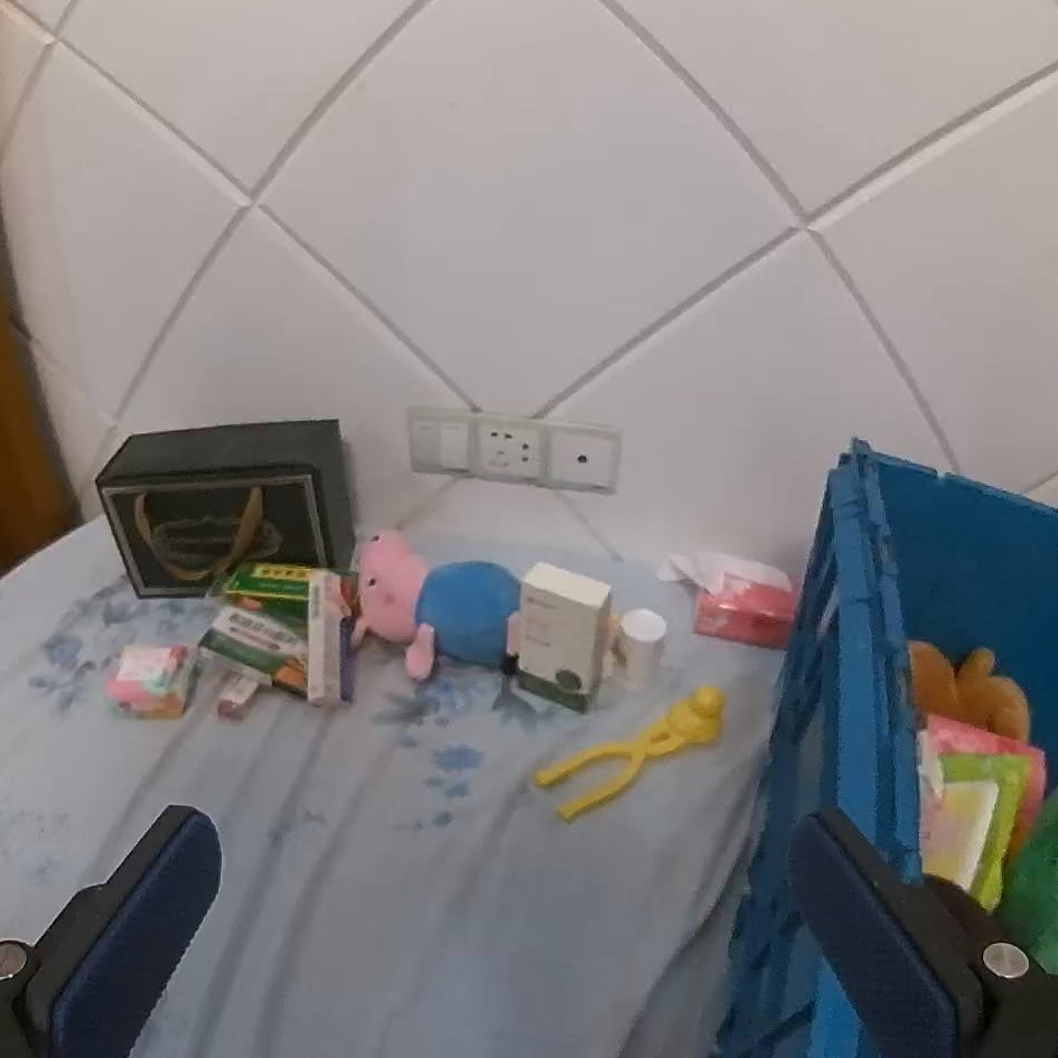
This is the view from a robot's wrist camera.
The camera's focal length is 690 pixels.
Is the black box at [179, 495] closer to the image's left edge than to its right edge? Yes
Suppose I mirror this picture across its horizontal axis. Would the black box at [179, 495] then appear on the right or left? Left
